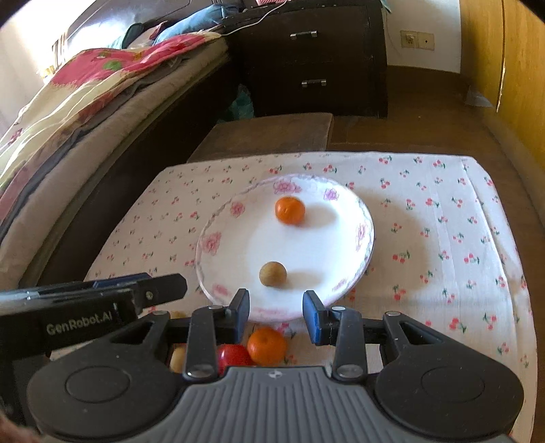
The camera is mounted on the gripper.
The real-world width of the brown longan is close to 2.6 cm.
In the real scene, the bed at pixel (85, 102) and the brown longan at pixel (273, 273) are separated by 48.8 cm, point to point.
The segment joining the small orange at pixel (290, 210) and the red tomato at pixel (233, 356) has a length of 15.9 cm.
